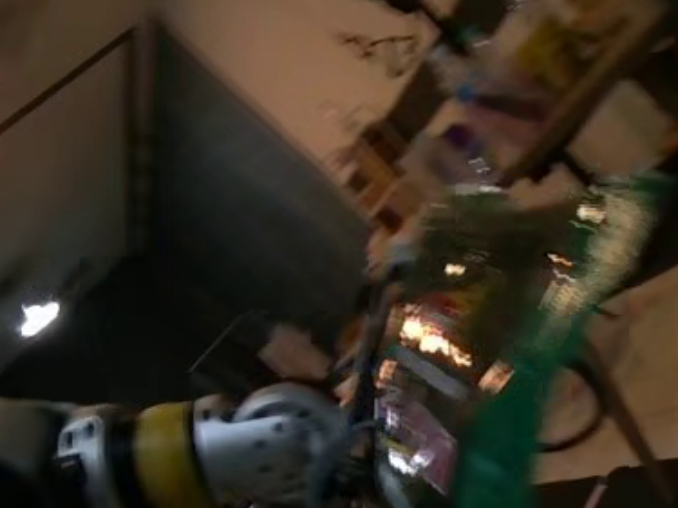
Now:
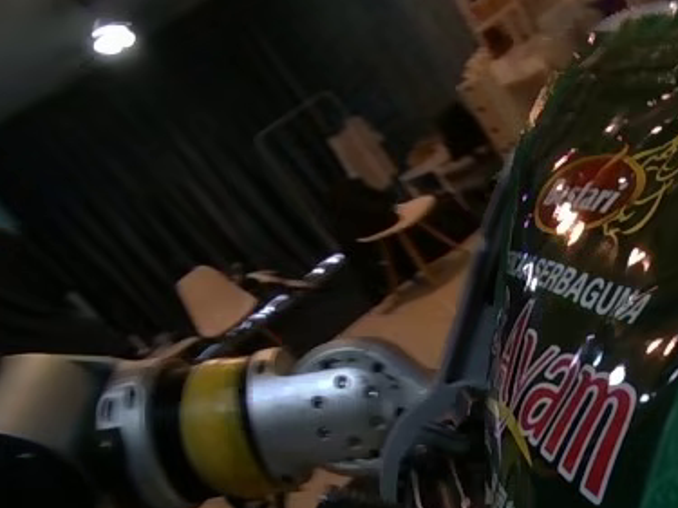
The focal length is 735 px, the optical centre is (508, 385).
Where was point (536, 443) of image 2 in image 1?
on the gripper
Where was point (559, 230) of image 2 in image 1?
moved
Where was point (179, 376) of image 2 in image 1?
moved
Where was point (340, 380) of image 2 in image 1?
moved
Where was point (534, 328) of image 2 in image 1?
on the gripper
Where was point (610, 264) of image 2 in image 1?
on the gripper
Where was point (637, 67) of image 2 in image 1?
on the gripper
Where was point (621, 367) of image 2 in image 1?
moved
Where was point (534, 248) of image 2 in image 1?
on the gripper
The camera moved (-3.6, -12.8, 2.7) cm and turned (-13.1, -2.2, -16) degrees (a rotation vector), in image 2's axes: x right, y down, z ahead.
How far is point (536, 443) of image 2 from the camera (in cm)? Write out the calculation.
Same point in image 1: it moves with the camera, so can't triangulate
Depth ~ 6.9 cm
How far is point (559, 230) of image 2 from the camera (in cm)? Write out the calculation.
Same point in image 1: it moved, so can't triangulate
Depth ~ 7.4 cm
